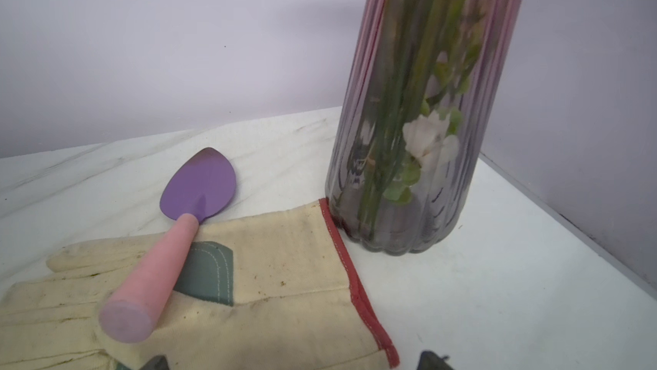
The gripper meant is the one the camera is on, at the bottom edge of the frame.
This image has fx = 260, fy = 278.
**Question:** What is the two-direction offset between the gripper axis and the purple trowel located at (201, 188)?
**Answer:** Left 3.6 in and up 0.0 in

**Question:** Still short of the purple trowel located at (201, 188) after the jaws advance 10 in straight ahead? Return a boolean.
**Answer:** False

